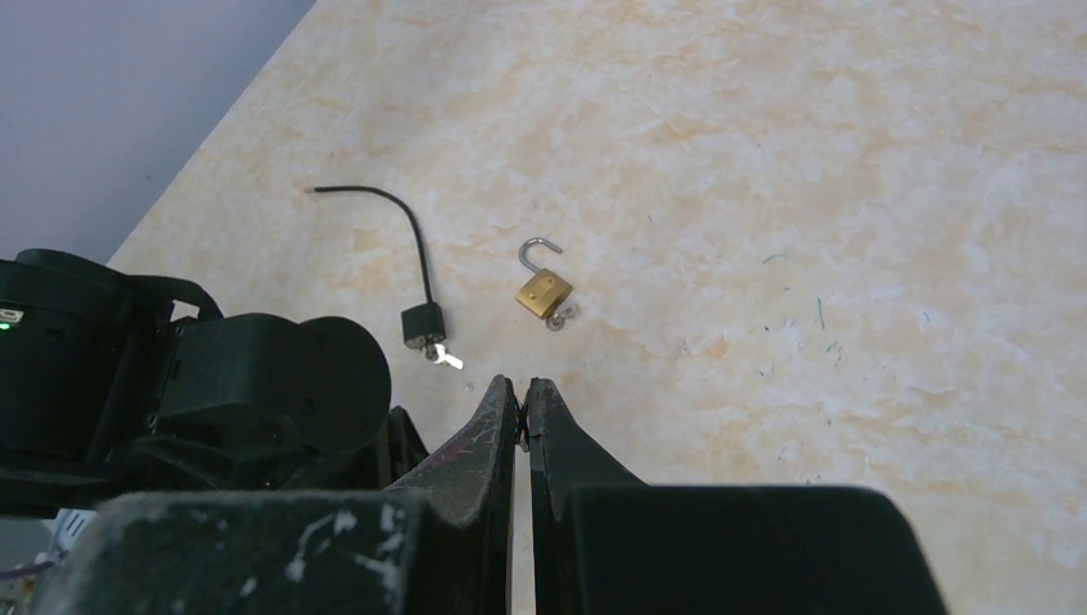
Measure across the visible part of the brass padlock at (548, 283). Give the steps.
True span ≈ 3.6 cm
Opposite edges: (526, 282), (570, 285)
Span in the image = √((570 - 526)² + (285 - 282)²) = 44 px
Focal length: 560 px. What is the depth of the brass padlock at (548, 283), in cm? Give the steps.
Distance = focal length × true span / span in the image = 560 × 3.6 / 44 = 45.8 cm
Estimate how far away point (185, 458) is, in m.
0.228
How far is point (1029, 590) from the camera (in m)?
0.306
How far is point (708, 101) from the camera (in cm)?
50.0
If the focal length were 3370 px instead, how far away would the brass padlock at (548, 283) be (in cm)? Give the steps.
Distance = focal length × true span / span in the image = 3370 × 3.6 / 44 = 275.7 cm
